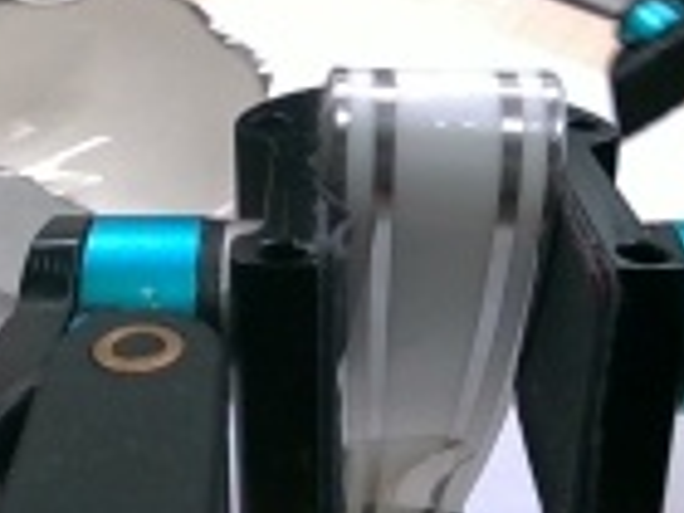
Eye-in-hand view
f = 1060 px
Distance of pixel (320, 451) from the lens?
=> 8.5 centimetres.
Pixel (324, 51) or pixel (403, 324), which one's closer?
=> Pixel (403, 324).
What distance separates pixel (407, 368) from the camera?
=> 9.7 centimetres.
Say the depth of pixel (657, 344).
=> 7.7 centimetres.
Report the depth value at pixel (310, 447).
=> 8.4 centimetres.
